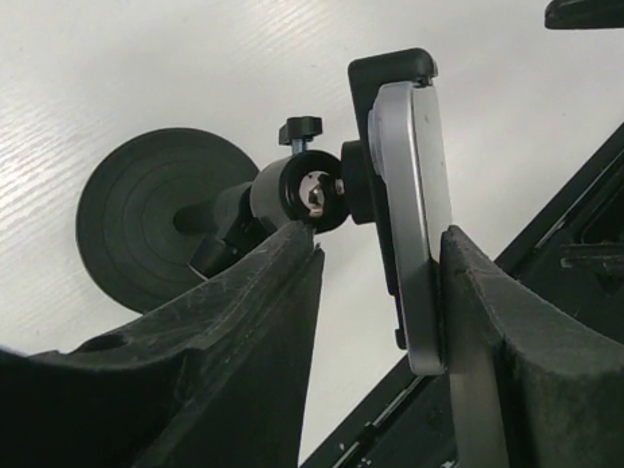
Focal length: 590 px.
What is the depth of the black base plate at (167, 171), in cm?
33.8
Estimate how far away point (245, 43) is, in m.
0.389
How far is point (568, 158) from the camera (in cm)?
54.3
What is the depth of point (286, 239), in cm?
12.7
